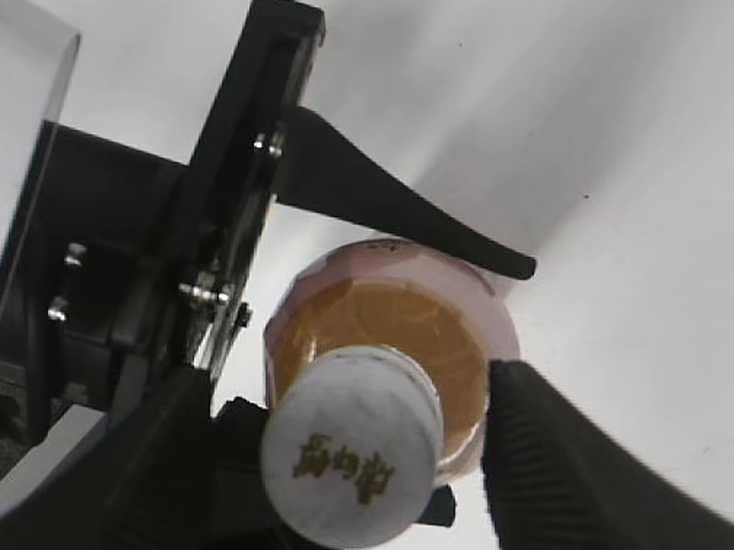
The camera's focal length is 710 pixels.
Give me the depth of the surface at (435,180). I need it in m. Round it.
0.33 metres
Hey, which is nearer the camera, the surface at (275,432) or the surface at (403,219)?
The surface at (275,432)
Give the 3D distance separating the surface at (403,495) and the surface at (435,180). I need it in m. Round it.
0.23 metres
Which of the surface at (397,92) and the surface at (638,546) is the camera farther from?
The surface at (397,92)
